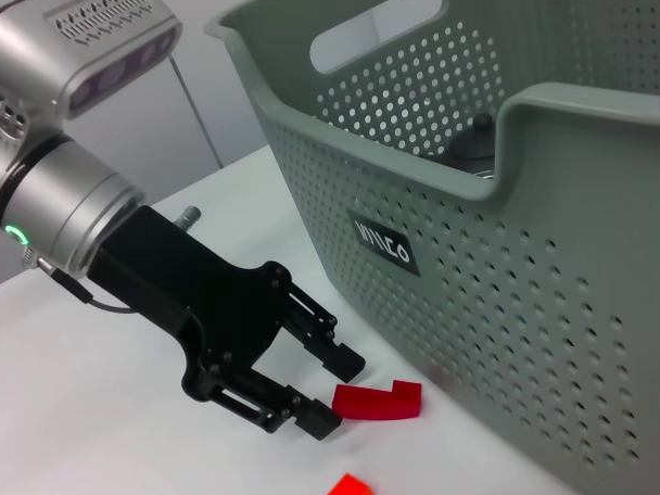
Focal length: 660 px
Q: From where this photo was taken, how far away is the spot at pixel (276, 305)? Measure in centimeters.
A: 33.3
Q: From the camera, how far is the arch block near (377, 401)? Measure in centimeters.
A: 35.1
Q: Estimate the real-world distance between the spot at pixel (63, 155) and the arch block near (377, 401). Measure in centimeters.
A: 19.8
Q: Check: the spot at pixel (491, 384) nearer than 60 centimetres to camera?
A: yes
